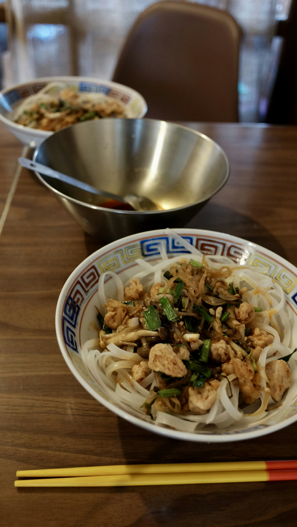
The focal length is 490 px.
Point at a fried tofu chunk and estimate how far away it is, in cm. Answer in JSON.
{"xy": [245, 378], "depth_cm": 35.8}
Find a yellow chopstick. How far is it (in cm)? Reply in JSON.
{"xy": [153, 478], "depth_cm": 34.7}
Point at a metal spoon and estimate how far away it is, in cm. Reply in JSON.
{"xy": [89, 188], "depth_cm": 50.4}
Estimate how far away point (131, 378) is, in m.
0.369
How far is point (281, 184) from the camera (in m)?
0.654
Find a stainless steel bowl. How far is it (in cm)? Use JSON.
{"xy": [133, 171], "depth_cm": 59.8}
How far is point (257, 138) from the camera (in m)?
0.752
